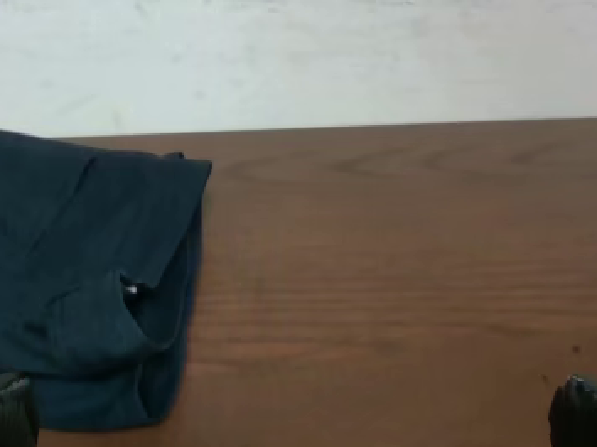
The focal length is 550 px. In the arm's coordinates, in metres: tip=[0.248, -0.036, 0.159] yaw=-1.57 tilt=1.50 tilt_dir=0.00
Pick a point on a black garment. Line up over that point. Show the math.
Black garment: at (4, 262)
Spot straight below the gripper: below the image
Error right in the image ≈ -0.176 m
Error up in the image ≈ 0.206 m
Image right, in the arm's axes = (cos(yaw), sin(yaw)) = (cos(-1.57), sin(-1.57)) = (0.001, -1.000)
Image up, in the arm's axes = (-sin(yaw), cos(yaw)) = (1.000, 0.001)
Move = error right × image right + error up × image up = -0.176 × (0.001, -1.000) + 0.206 × (1.000, 0.001) = (0.206, 0.176) m
Goal = tip + move = (0.248, -0.036) + (0.206, 0.176) = (0.454, 0.140) m
Length of the move = √(0.206² + 0.176²) = 0.271 m
Lined up to begin with (within 0.02 m)? 0.271 ≥ 0.02, so no
